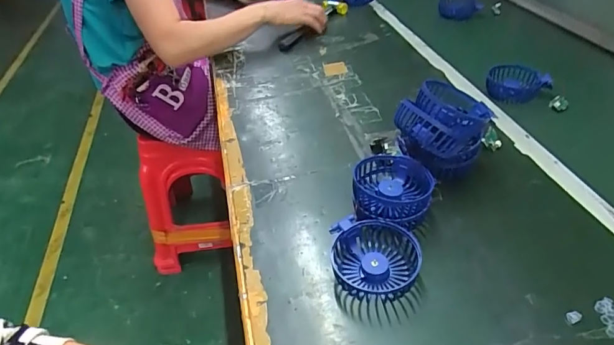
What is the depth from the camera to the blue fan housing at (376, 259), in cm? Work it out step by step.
Edge pixels: (330, 257), (422, 257)
Actual size parallel to the image plane ~ 9.6 cm
Size in pixels = 422 - 330 = 92 px
Focal length ~ 410 px
Depth = focal length * actual size / size in pixels = 410 * 9.6 / 92 = 42.8 cm
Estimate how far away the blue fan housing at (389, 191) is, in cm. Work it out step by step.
Edge pixels: (352, 183), (435, 183)
Actual size parallel to the image plane ~ 9.8 cm
Size in pixels = 435 - 352 = 83 px
Depth = focal length * actual size / size in pixels = 410 * 9.8 / 83 = 48.4 cm
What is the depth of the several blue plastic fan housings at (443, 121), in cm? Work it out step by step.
Edge pixels: (397, 107), (481, 141)
Actual size parallel to the image plane ~ 11.4 cm
Size in pixels = sqrt((481 - 397)**2 + (141 - 107)**2) = 91 px
Depth = focal length * actual size / size in pixels = 410 * 11.4 / 91 = 51.4 cm
